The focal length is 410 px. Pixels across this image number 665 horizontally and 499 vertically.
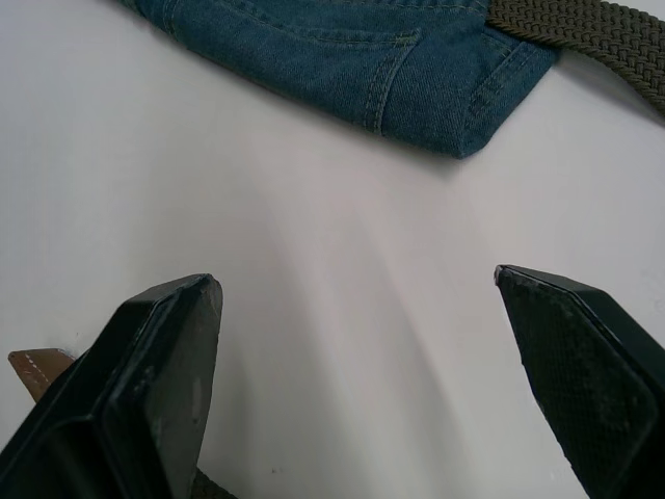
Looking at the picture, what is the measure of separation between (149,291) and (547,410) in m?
0.082

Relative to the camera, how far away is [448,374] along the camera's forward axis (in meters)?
0.160

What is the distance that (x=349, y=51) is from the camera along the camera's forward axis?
0.206 metres

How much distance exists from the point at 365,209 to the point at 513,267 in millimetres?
107

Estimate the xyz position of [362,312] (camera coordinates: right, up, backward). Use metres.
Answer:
(0.014, -0.028, -0.178)

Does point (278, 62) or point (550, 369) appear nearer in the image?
point (550, 369)

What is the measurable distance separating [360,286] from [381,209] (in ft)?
0.133

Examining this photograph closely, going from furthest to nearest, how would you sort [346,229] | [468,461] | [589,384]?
[346,229] > [468,461] > [589,384]

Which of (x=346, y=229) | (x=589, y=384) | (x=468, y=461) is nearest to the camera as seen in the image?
(x=589, y=384)

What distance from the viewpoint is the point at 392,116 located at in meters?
0.192

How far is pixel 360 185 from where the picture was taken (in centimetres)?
20.5

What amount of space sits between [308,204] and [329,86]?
0.060 metres

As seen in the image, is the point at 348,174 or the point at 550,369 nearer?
the point at 550,369

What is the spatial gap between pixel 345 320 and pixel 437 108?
105 mm

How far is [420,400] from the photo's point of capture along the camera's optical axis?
159 millimetres

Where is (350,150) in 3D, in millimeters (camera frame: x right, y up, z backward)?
(11, 51, -214)

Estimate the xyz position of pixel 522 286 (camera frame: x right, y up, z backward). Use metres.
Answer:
(0.042, -0.008, -0.088)

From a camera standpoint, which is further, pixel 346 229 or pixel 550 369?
pixel 346 229

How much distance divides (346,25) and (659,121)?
0.564ft

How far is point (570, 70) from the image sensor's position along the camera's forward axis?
8.78 inches

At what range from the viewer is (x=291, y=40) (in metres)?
0.216

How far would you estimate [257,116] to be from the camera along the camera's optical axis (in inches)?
9.07

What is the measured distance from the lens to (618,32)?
0.191m
